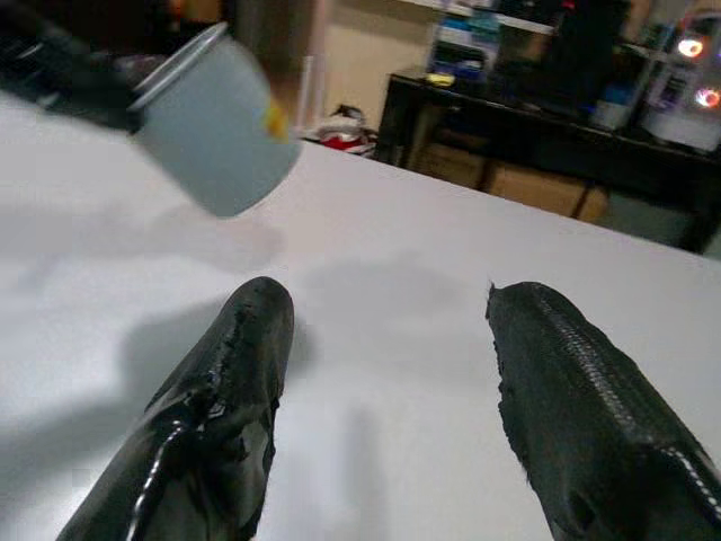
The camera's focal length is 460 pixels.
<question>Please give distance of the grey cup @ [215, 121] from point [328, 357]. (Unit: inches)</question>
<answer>5.9 inches.</answer>
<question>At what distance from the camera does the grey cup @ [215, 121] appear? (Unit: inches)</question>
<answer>9.5 inches.</answer>
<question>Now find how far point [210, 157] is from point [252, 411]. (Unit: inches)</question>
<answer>8.2 inches.</answer>
